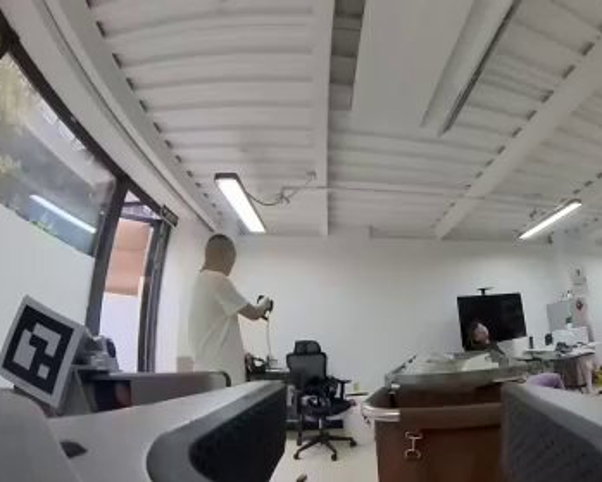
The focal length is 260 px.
Prompt: Estimate the distance between the camera and the surface at 594,56. [m]
Response: About 0.78 meters.

Prompt: does the surface at 187,83 sit closer to the lens than the surface at 430,294 does
Response: Yes.

Prompt: How far are the surface at 435,44 and the surface at 301,37 from each other? [m]
Response: About 0.87 meters.

Prompt: Compute the depth of the surface at 233,63 in camera coordinates. [m]
Response: About 1.71 meters.

Prompt: How far does the camera sit from the surface at 275,363? [m]
Response: About 3.53 meters.

